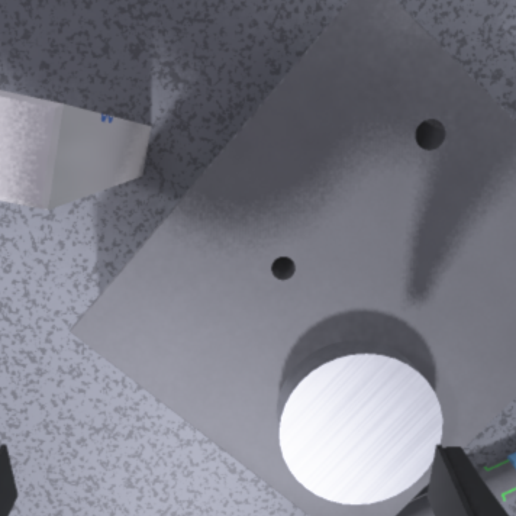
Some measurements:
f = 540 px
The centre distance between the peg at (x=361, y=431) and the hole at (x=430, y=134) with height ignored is 7.5 centimeters.
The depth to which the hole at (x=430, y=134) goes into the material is 1.4 centimeters.
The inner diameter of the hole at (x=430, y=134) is 0.8 centimeters.
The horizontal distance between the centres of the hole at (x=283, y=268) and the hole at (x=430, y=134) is 4.8 centimeters.
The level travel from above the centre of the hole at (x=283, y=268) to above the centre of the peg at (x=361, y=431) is 4.4 centimeters.
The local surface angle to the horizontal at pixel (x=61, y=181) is 90 degrees.
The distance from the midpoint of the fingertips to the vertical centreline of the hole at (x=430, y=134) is 8.4 centimeters.
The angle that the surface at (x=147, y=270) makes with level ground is 0 degrees.
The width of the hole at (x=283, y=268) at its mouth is 0.6 centimeters.
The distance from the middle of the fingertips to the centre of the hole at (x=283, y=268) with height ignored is 3.7 centimeters.
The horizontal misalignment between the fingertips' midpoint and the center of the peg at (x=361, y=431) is 3.5 centimeters.
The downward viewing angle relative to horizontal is 78 degrees.
